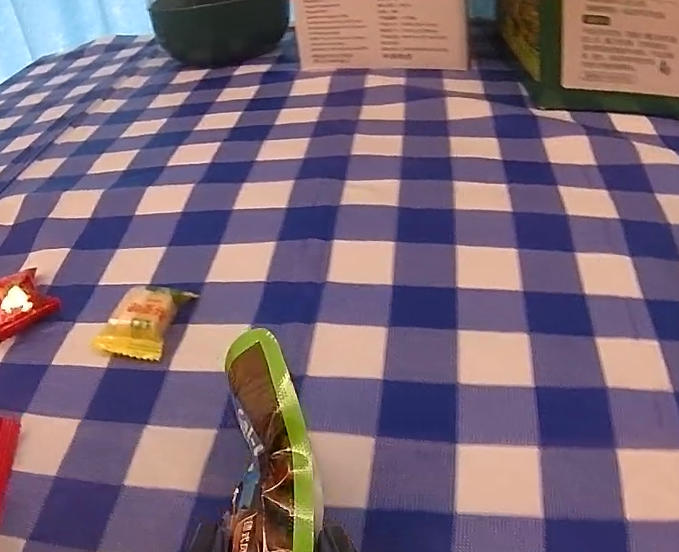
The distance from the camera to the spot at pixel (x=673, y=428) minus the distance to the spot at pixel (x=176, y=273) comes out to -9.2 centimetres.
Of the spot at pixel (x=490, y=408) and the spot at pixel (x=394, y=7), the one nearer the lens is the spot at pixel (x=490, y=408).
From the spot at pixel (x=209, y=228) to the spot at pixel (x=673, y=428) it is 23.2 centimetres.
